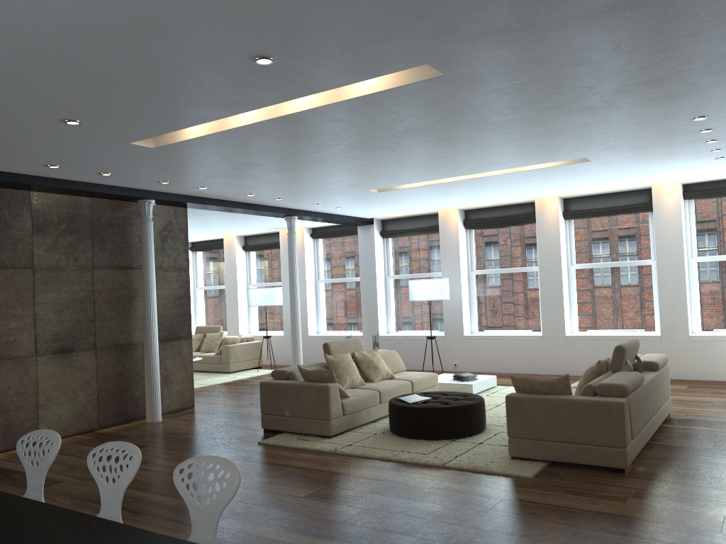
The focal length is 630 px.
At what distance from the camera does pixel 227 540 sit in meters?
4.08

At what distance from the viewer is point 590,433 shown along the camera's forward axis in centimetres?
520

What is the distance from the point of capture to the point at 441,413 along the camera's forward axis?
6386 millimetres

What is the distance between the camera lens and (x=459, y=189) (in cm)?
922

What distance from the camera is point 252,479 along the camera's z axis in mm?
5391

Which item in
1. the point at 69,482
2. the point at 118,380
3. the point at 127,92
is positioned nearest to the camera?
the point at 127,92

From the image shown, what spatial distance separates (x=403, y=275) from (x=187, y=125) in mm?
7909

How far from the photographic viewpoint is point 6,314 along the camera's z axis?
694 centimetres

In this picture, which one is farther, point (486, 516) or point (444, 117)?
point (444, 117)

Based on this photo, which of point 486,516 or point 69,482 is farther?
point 69,482

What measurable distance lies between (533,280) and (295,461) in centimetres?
656

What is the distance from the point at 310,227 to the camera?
13513mm

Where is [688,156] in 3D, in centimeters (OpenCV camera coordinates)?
(388, -138, 751)

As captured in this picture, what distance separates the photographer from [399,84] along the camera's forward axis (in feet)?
14.5

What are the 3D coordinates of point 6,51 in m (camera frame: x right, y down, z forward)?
(-1.98, -1.22, 3.49)

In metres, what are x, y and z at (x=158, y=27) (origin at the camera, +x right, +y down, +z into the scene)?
(-1.07, -1.27, 3.28)

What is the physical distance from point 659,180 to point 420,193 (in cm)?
351

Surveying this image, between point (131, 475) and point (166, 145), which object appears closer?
point (131, 475)

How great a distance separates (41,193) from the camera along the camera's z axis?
7.34 metres

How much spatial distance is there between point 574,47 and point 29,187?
5909 mm

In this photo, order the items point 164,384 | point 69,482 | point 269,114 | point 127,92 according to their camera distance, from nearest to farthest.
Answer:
point 127,92 < point 269,114 < point 69,482 < point 164,384

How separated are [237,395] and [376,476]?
202 inches

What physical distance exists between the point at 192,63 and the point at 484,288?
8.63 meters
